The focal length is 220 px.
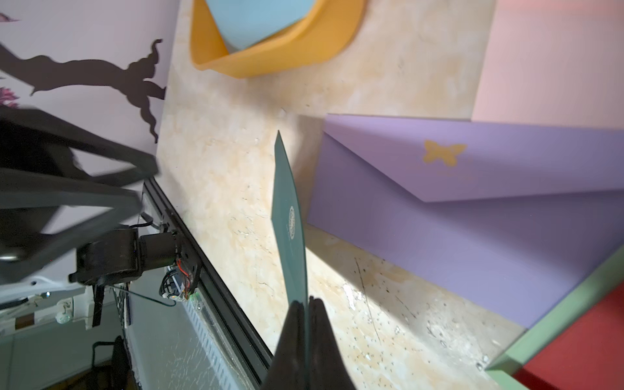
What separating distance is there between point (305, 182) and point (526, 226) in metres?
0.179

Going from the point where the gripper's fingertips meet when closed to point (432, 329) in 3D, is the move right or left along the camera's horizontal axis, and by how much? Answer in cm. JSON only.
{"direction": "right", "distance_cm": 9.5}

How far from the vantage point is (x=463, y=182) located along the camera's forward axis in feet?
0.502

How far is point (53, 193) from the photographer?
115 millimetres

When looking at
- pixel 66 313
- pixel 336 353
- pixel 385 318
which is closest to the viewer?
pixel 336 353

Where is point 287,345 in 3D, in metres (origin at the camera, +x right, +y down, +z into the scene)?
(-0.005, 0.046, 0.069)

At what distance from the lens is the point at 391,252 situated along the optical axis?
0.183 meters

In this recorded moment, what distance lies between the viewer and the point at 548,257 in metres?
0.126

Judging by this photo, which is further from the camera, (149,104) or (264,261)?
(149,104)

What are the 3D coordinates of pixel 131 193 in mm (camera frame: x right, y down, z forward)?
(-108, 4, 137)

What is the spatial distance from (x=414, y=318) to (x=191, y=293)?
0.389 m

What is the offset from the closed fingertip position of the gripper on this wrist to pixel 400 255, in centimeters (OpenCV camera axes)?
(7.8, 0.2, 8.3)

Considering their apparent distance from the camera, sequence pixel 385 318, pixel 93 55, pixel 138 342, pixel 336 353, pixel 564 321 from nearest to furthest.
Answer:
pixel 336 353 < pixel 564 321 < pixel 385 318 < pixel 93 55 < pixel 138 342

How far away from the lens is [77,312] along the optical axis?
1033 mm

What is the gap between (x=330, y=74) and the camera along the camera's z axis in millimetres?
229

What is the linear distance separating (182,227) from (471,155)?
49.3cm

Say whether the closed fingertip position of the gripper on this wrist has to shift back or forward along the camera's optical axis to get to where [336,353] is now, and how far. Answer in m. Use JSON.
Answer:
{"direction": "back", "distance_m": 0.030}

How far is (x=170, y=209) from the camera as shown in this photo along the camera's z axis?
0.509 m

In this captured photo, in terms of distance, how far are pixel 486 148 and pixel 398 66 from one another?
9.1 centimetres

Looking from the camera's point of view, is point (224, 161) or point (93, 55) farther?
point (93, 55)

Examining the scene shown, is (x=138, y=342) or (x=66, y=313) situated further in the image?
(x=66, y=313)

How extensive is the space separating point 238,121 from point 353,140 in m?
0.205

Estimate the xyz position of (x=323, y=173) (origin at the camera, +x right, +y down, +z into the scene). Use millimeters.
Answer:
(20, -14, 231)

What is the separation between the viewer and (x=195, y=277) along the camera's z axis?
0.396 m

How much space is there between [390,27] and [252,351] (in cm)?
38.3

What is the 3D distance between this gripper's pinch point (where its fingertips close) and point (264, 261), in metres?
0.204

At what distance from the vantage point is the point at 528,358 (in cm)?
13.0
